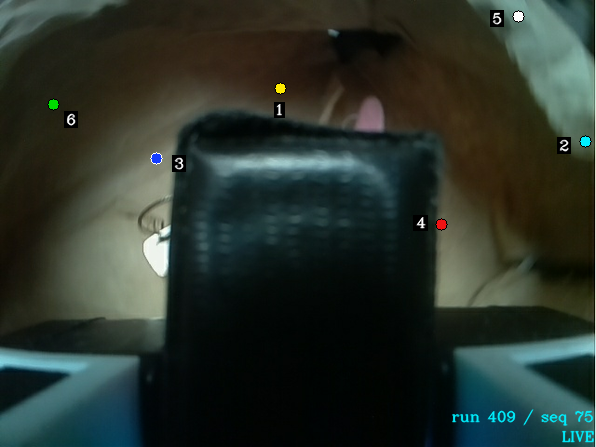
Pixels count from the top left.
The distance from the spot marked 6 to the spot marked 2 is 19.4 cm.
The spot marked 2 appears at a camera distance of 7.7 cm.
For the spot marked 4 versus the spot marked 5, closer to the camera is the spot marked 5.
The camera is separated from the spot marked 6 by 12.5 cm.
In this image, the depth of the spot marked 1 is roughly 18.0 cm.
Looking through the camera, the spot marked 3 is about 16.8 cm away.
